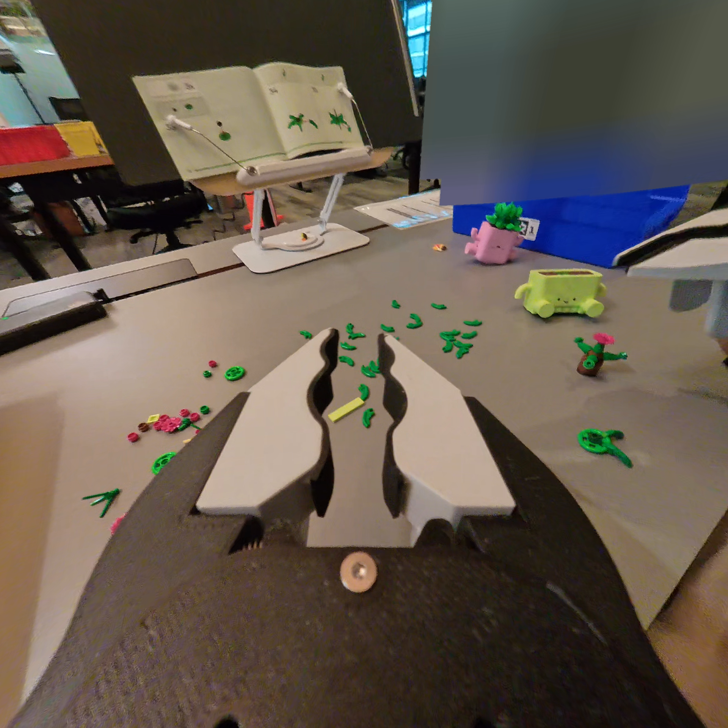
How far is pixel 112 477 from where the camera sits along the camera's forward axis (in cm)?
22.3

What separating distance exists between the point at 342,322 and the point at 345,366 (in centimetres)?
8.2

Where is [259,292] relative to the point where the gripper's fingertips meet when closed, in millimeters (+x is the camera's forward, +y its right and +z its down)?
(285, -150, -87)

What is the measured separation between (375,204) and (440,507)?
0.83 metres

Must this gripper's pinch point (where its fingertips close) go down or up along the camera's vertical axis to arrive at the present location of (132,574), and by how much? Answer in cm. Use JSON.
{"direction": "down", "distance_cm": 5.1}

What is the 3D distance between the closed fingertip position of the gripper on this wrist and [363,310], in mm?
237

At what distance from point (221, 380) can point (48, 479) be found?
137mm

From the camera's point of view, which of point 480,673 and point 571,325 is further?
point 571,325

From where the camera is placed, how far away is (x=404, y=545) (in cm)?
17.8

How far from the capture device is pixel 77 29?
302 mm

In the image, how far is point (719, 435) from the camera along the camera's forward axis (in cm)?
21.9

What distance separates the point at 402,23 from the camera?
476 mm

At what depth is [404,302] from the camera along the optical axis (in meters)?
0.39

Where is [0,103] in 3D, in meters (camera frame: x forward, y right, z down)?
(3.191, -3.797, -2.723)

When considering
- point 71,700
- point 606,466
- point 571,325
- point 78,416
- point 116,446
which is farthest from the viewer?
point 571,325

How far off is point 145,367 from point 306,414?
31.8cm

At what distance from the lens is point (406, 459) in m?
0.07

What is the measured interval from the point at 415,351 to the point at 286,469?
0.26 meters

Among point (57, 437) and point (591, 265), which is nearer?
point (57, 437)

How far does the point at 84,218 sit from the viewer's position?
292.6 centimetres

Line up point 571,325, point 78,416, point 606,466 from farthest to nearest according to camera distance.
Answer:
point 571,325 > point 78,416 > point 606,466

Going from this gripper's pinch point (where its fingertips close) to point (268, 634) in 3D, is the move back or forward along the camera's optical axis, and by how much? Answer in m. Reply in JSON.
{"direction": "back", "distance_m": 0.109}

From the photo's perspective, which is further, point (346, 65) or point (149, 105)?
point (346, 65)

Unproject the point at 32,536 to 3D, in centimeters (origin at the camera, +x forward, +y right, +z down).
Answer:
(19.4, -21.1, 11.0)

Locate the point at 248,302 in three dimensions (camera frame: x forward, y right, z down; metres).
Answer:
(0.418, -0.159, -0.084)

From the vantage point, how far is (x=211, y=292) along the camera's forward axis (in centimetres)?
45.0
